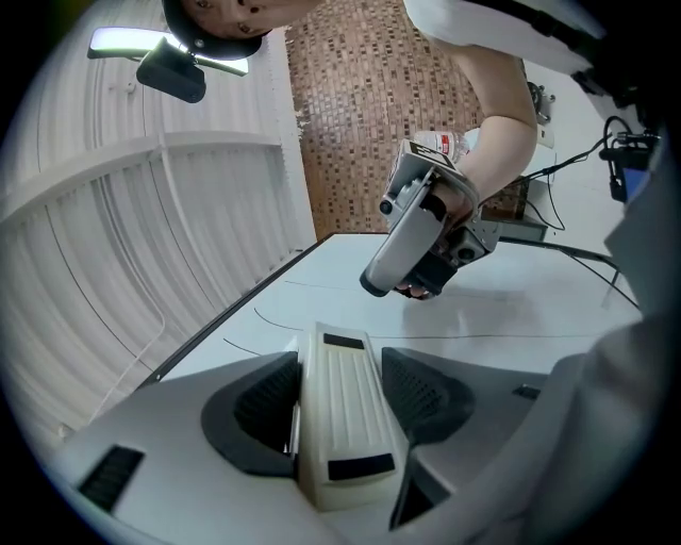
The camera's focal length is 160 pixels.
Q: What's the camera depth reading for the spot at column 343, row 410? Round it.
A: roughly 7 centimetres
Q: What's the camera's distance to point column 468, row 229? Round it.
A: roughly 13 centimetres
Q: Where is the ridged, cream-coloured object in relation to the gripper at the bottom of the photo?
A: It is between the gripper's two jaws.
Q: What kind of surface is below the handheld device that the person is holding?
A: A white tabletop with dark edges
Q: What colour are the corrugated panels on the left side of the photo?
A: White
